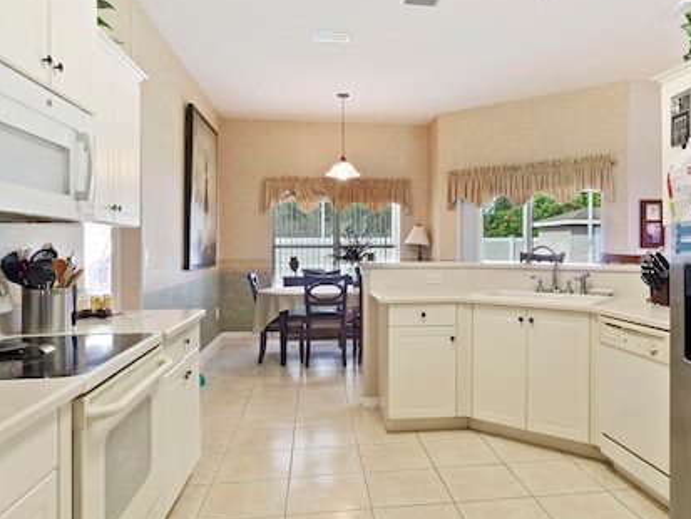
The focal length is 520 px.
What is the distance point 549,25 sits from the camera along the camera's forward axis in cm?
383

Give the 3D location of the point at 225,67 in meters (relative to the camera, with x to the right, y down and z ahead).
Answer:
(-1.10, -1.79, 5.02)

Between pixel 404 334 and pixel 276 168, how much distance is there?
4.18 metres

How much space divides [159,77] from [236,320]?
3.50 metres

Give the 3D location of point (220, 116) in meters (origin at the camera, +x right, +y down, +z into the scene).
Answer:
(-1.56, -1.82, 6.82)

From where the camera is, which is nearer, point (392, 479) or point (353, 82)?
point (392, 479)

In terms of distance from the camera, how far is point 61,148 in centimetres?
197

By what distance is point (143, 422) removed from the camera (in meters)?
1.92

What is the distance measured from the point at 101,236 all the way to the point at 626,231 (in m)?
4.67

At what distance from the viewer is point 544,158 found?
559cm

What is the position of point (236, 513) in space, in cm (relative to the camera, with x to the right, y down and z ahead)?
(-49, 117, 245)

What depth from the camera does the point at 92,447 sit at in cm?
146

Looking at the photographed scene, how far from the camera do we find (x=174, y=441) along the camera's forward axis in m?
2.37

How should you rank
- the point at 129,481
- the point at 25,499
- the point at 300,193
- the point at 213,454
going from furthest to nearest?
1. the point at 300,193
2. the point at 213,454
3. the point at 129,481
4. the point at 25,499

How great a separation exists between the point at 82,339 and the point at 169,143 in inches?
112

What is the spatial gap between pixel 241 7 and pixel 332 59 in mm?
1114

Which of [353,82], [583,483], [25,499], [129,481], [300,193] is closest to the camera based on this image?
[25,499]

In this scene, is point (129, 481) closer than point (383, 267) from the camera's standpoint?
Yes

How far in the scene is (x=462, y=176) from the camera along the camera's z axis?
241 inches

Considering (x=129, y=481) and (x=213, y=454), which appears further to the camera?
(x=213, y=454)

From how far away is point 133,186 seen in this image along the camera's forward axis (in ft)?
9.59

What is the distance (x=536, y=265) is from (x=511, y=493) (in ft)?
5.41

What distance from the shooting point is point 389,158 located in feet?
23.1
